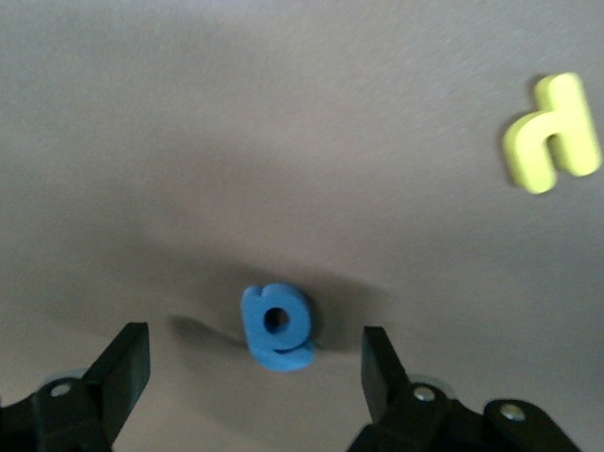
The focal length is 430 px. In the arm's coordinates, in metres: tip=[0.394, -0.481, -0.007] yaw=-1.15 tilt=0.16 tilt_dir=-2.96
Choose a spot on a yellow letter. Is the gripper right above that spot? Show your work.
Yellow letter: at (562, 119)
Spot straight below the gripper: (255, 352)
Error right in the picture ~ 0.098 m
Error up in the picture ~ 0.087 m
Picture right, in the arm's axes = (cos(yaw), sin(yaw)) = (cos(-1.15), sin(-1.15)) = (0.408, -0.913)
Picture up, in the arm's axes = (-sin(yaw), cos(yaw)) = (0.913, 0.408)
Move = error right * picture right + error up * picture up = 0.098 * (0.408, -0.913) + 0.087 * (0.913, 0.408) = (0.119, -0.054) m
Goal = tip + move = (0.394, -0.481) + (0.119, -0.054) = (0.513, -0.535) m
Distance to move = sqrt(0.119**2 + (-0.054)**2) = 0.131 m
Lined up (within 0.02 m)? 0.131 >= 0.02, so no
